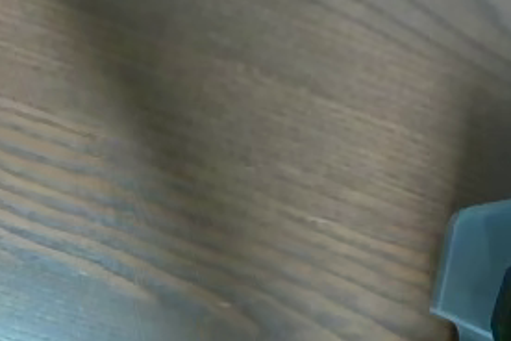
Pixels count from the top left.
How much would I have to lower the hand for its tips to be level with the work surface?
24.5 cm
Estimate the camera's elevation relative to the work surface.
34.3 cm
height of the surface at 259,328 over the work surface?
0.0 cm
